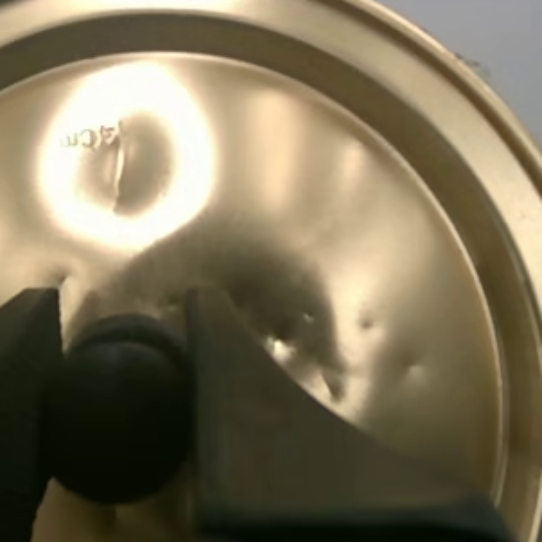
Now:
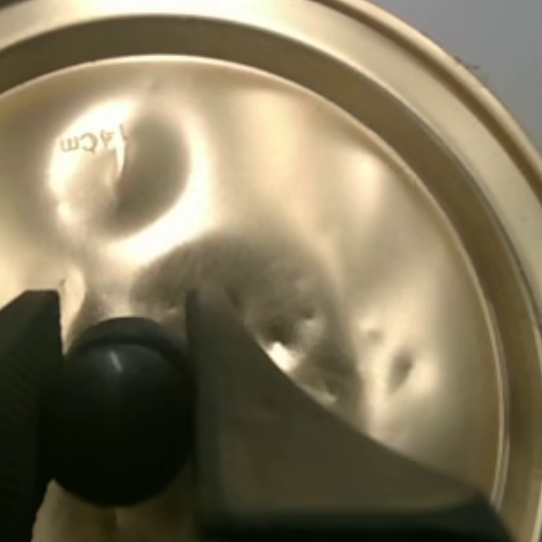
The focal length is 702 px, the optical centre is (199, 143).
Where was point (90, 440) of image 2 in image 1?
moved
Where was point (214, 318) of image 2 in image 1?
on the gripper
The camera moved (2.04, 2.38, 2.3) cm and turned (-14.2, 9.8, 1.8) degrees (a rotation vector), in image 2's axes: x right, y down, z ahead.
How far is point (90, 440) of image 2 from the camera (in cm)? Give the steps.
Match in image 1: it moved, so can't triangulate
Depth by eye ≈ 11.1 cm
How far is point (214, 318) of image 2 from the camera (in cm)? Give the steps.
Match in image 1: it moves with the camera, so can't triangulate
Depth by eye ≈ 11.8 cm
